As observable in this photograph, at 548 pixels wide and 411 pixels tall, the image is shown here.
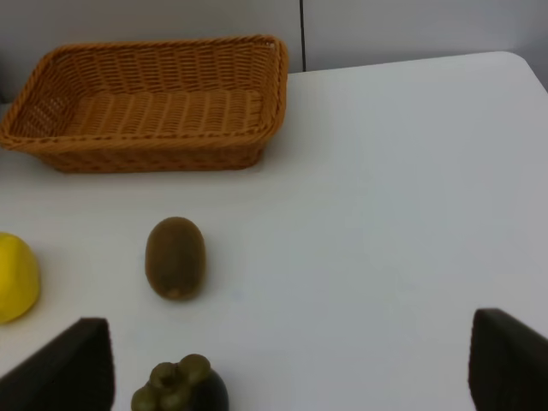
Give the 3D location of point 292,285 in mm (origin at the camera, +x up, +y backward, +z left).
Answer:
(-65, -439, -17)

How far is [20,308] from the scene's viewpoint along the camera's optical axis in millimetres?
425

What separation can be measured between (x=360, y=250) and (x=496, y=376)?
353mm

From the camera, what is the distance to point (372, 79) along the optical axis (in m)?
0.65

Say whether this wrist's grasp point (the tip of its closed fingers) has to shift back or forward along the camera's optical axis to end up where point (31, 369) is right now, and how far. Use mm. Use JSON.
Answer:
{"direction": "back", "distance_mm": 27}

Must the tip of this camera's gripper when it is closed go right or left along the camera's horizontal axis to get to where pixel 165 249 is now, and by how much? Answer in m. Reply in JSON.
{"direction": "left", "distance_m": 0.091}

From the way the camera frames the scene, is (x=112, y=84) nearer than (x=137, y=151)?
No

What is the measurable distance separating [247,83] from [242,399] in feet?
1.28

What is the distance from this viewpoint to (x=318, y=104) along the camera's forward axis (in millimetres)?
621

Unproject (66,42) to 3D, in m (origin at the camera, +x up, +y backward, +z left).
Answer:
(0.208, -0.650, 0.257)

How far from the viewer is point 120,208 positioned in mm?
521

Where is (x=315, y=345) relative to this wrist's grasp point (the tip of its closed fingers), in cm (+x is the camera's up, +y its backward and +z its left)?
(-7.5, -28.0, -2.9)

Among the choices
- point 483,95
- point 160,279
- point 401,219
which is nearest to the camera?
point 160,279

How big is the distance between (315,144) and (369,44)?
0.19 m

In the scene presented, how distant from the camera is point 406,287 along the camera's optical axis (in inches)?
16.90

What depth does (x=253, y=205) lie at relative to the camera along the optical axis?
50.8 centimetres

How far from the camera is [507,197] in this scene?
0.49 m

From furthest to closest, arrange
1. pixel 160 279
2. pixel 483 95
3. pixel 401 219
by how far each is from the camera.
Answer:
pixel 483 95 → pixel 401 219 → pixel 160 279

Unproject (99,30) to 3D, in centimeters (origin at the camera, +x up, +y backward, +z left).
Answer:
(21.9, -64.0, 21.2)

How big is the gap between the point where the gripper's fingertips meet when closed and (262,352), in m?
0.29

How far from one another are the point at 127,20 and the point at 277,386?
47.2 centimetres

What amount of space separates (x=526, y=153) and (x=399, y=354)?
272 millimetres

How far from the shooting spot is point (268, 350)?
399 millimetres

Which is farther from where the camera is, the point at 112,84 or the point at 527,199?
the point at 112,84

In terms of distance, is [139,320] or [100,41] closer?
[139,320]

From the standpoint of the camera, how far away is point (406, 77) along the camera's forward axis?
646mm

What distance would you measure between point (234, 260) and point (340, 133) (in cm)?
20.8
